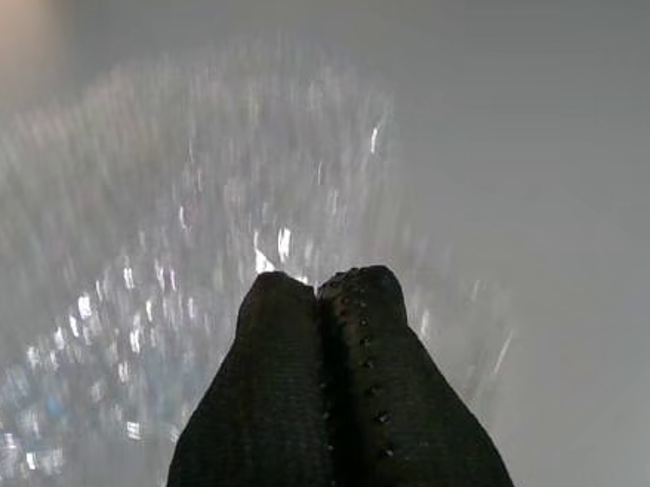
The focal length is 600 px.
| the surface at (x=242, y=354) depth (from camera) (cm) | 7.0 |
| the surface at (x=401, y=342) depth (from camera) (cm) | 7.4 |
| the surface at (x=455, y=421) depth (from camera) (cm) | 6.4 |
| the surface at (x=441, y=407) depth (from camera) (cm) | 6.5 |
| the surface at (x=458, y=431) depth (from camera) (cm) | 6.3 |
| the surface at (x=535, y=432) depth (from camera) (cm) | 13.3 |
